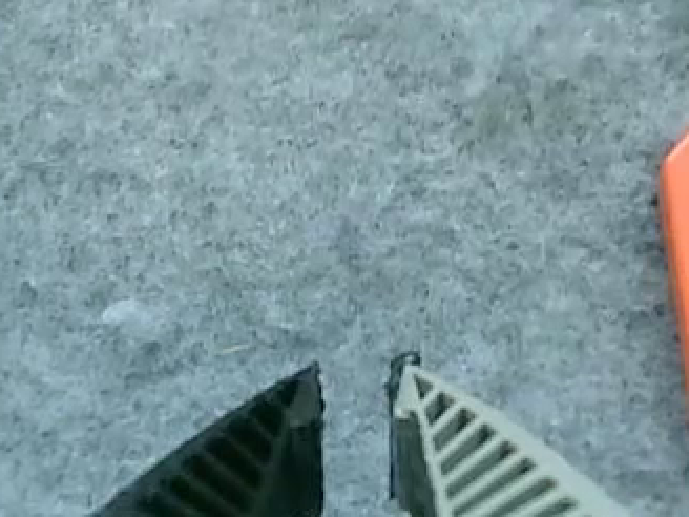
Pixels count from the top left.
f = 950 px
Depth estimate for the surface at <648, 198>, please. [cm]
That's 14.6 cm.
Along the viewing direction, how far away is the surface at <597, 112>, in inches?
Looks like 5.9 in.
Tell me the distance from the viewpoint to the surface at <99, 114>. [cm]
Close to 16.9 cm.
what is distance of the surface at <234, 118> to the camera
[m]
I'd estimate 0.164 m.
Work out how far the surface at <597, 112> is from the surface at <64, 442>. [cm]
Best guess: 10.2 cm.
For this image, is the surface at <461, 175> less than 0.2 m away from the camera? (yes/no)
Yes.
